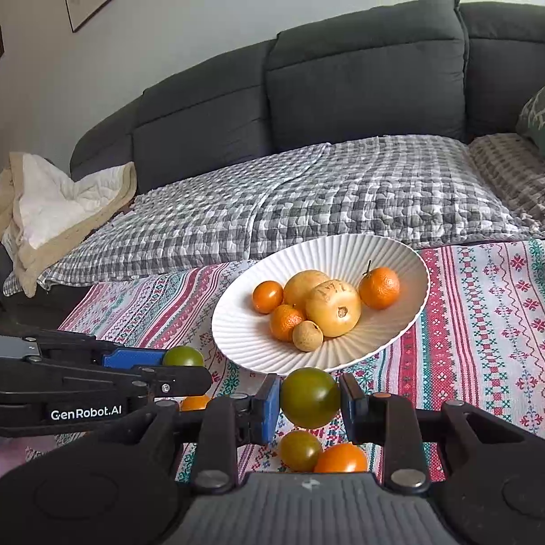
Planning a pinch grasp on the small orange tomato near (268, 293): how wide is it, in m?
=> 0.03 meters
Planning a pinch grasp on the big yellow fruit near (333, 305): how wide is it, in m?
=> 0.05 meters
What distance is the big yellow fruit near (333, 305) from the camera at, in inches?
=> 11 inches
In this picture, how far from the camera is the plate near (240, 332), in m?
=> 0.32 meters
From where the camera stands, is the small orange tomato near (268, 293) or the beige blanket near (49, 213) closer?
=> the small orange tomato
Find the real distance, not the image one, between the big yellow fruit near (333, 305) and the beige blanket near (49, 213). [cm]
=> 129 centimeters
